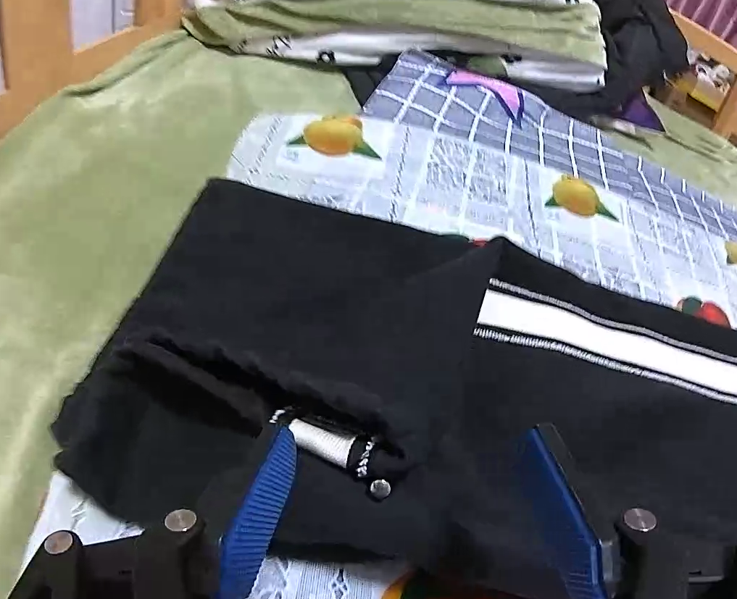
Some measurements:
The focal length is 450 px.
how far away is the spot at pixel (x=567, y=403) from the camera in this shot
It's roughly 0.229 meters from the lens.
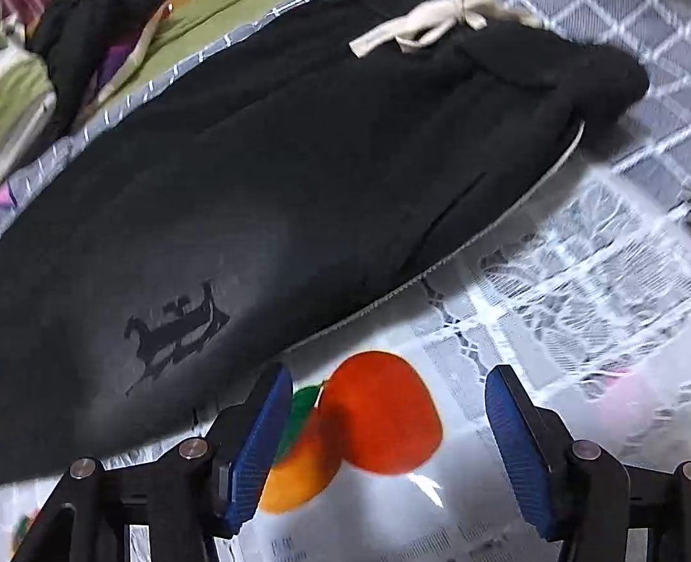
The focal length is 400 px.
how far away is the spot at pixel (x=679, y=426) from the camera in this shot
It's roughly 0.088 meters from the lens.
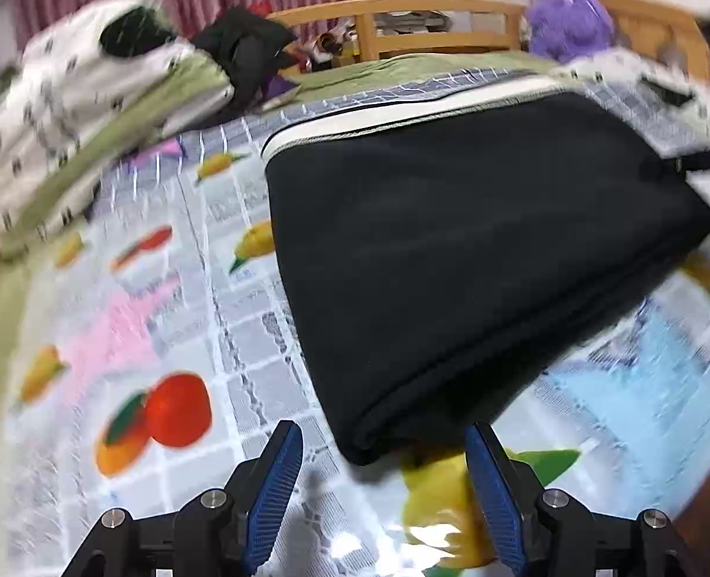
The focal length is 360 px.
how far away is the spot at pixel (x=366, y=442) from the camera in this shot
It's roughly 0.116 meters from the lens.
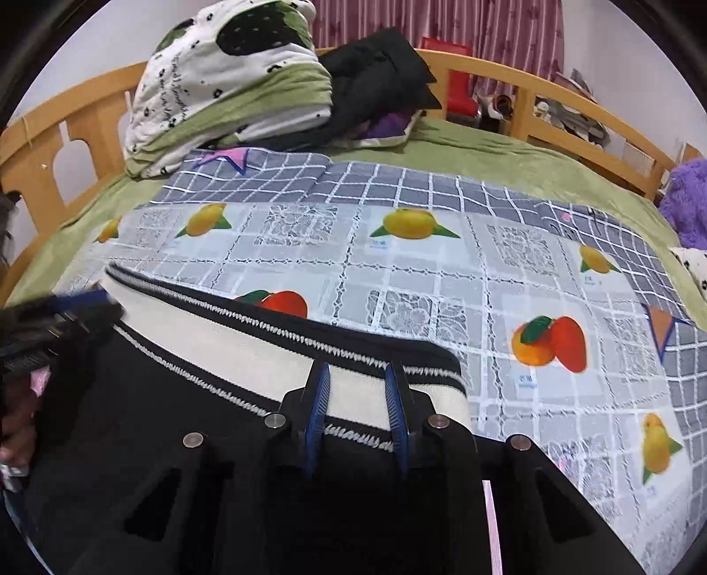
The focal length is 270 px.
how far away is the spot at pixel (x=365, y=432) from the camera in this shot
It's roughly 0.094 meters from the lens.
